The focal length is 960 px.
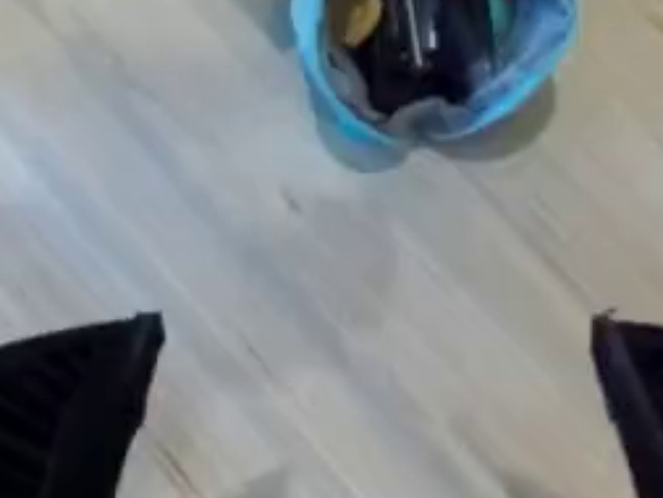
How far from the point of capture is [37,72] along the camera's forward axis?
1.621 ft

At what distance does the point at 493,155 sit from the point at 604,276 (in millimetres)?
83

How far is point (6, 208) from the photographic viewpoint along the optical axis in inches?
18.81

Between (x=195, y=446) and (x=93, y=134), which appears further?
(x=93, y=134)

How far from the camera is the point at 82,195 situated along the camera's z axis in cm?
48.1

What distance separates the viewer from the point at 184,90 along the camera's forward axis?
494 millimetres

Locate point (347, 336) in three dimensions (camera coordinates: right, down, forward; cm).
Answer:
(0.8, 4.3, 46.9)

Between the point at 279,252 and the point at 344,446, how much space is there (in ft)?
0.328

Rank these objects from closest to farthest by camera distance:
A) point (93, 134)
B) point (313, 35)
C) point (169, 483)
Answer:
point (313, 35) → point (169, 483) → point (93, 134)

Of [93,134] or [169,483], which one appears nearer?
[169,483]

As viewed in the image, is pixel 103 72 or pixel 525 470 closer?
pixel 525 470

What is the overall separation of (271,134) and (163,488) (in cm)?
18.1

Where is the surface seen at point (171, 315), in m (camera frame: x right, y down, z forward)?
(-0.077, 0.033, 0.469)

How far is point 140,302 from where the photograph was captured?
0.469 meters

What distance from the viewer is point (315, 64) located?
41.3 centimetres

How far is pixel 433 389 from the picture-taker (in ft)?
1.524

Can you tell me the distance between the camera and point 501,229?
1.585 feet

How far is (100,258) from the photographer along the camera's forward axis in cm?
47.4

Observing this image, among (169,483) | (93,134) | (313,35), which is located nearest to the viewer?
(313,35)

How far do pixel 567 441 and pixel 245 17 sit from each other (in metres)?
0.271

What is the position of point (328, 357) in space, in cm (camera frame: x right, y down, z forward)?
(-0.1, 5.3, 46.6)

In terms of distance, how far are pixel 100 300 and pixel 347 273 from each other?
0.120 metres

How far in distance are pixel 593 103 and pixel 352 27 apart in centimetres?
13.5
